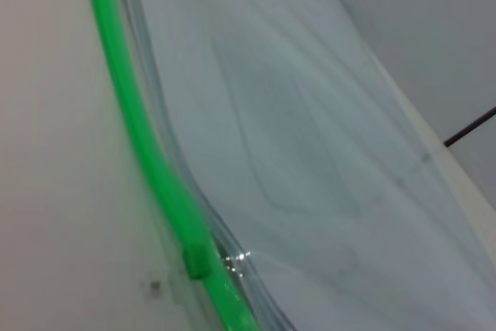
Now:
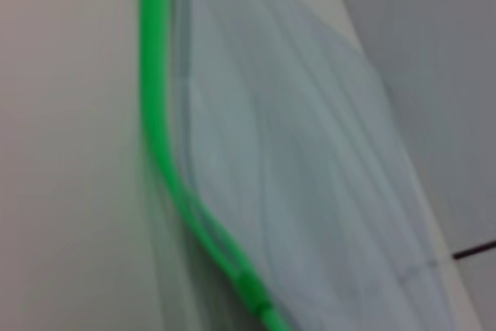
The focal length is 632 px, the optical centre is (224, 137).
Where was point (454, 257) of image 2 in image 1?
[446, 144]
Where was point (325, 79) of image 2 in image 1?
[283, 15]
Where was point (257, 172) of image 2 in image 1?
[234, 111]
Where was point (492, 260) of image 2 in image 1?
[480, 137]
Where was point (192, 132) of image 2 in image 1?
[163, 90]
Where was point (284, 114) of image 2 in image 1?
[248, 56]
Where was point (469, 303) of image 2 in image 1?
[470, 182]
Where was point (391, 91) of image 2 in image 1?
[352, 11]
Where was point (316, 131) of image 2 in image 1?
[283, 64]
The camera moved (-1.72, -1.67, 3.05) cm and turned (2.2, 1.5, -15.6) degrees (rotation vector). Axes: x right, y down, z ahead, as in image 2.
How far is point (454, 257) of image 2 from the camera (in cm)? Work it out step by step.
Match in image 1: (446, 144)
Lens distortion: small
With the camera's turn undone = (446, 144) rotated by (-2.2, -1.5, 15.6) degrees = (415, 225)
Shift in x = 415 − 454 = -39 px
Pixels from centre = 415 − 224 = 191 px
Depth = (focal length × move right − pixels from centre × move ahead) / shift = (632 × (-1.72) − 191 × 3.05) / (-39) = (-1087.04 − 582.55) / (-39) = -1669.59 / (-39) = 42.8 cm
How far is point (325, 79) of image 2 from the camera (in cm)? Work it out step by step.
Match in image 1: (283, 15)
Lens distortion: small
With the camera's turn undone = (283, 15) rotated by (-2.2, -1.5, 15.6) degrees = (293, 58)
Shift in x = 293 − 325 = -32 px
Pixels from centre = 293 − 224 = 69 px
Depth = (focal length × move right − pixels from centre × move ahead) / shift = (632 × (-1.72) − 69 × 3.05) / (-32) = (-1087.04 − 210.45) / (-32) = -1297.49 / (-32) = 40.5 cm
